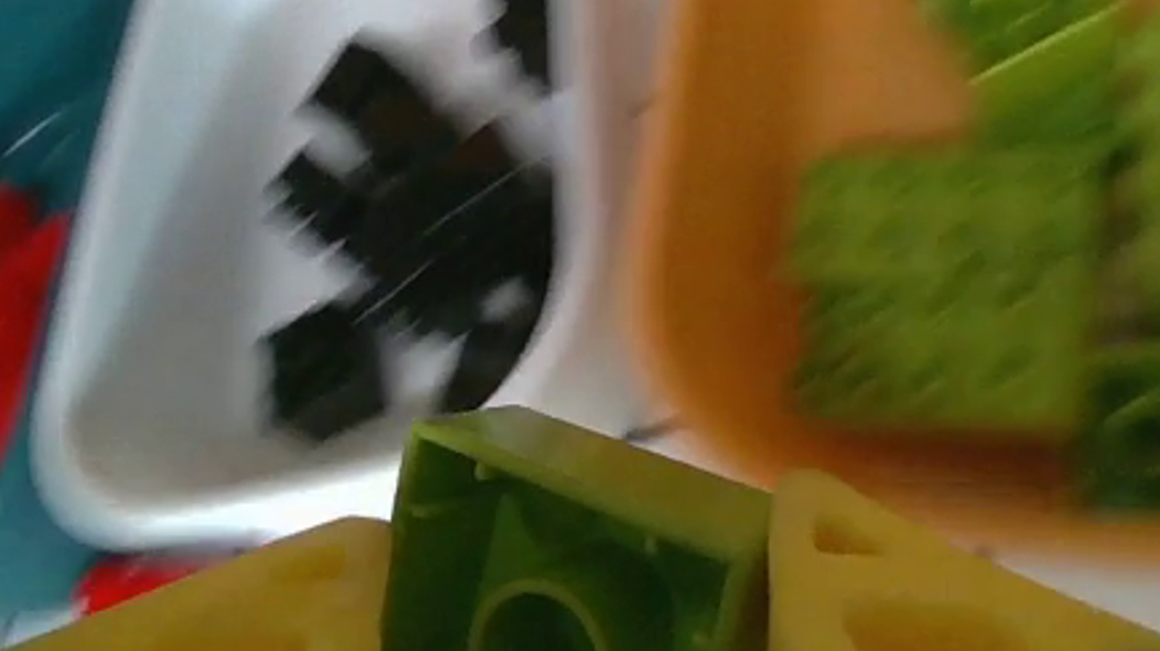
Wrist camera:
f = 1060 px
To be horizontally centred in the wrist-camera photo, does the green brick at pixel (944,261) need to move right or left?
left
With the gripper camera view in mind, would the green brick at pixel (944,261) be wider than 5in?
No
